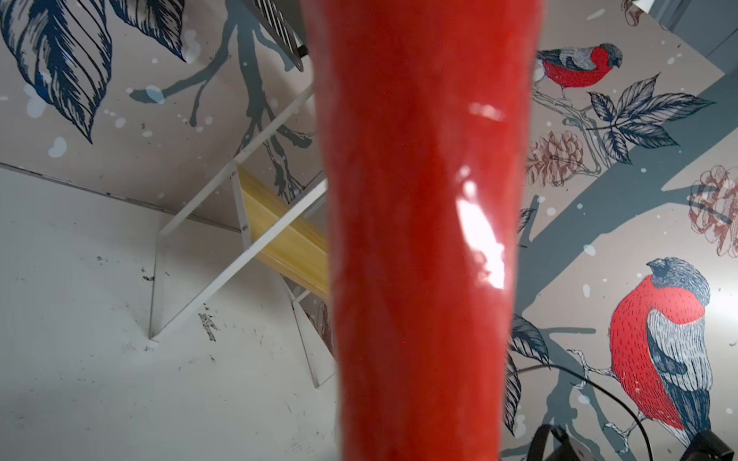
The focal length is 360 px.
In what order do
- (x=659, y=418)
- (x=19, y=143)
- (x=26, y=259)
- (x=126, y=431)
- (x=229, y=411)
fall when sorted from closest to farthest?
(x=126, y=431) → (x=26, y=259) → (x=229, y=411) → (x=19, y=143) → (x=659, y=418)

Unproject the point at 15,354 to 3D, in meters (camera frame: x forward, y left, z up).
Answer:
(0.327, 0.292, -0.099)

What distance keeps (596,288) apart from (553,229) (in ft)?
0.448

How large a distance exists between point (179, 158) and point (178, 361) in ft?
1.098

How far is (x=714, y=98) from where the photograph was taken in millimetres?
635

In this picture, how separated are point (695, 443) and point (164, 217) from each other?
78.6cm

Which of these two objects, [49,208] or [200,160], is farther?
[200,160]

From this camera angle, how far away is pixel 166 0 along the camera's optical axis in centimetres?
48.4

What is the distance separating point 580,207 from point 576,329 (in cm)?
23.2

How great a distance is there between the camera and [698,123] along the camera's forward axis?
0.639 metres

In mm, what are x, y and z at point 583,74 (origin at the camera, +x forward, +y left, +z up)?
(739, -456, 308)

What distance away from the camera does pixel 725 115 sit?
62.4 centimetres

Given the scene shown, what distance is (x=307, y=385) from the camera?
2.023 ft

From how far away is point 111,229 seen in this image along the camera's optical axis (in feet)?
1.714

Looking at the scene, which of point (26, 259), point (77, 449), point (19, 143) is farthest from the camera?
point (19, 143)

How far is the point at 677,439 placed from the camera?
1.896ft

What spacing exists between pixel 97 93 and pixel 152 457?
1.372 ft

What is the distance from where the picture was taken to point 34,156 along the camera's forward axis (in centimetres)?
50.8

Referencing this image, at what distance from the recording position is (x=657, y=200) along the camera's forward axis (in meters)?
0.645

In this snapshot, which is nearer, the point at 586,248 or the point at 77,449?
the point at 77,449

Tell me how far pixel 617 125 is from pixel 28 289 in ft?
3.029

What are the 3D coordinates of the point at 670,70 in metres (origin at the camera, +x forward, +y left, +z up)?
(0.673, -0.602, 0.297)

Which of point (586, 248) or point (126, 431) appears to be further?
point (586, 248)
